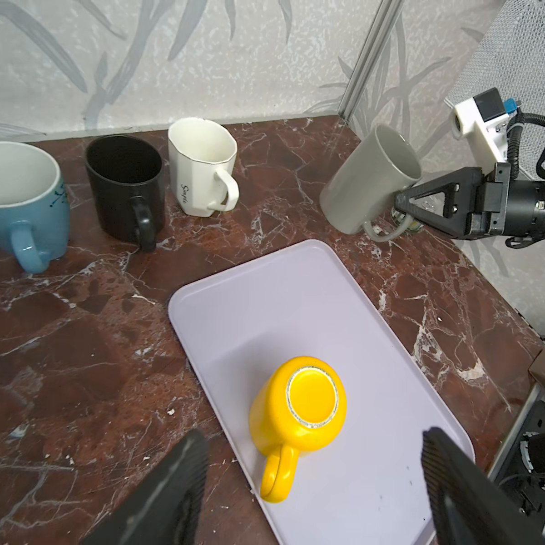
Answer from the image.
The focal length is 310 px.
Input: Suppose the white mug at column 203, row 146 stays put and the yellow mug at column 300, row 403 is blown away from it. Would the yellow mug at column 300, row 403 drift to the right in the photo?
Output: yes
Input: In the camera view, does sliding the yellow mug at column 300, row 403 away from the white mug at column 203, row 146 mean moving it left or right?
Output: right
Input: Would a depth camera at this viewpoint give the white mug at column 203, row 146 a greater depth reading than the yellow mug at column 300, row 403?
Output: yes
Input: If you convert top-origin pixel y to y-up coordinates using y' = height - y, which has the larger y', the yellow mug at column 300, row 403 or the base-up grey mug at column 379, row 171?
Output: the base-up grey mug
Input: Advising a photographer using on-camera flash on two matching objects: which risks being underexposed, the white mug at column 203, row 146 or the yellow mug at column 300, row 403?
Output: the white mug
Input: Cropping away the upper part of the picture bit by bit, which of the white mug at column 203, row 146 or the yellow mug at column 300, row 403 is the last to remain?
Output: the yellow mug
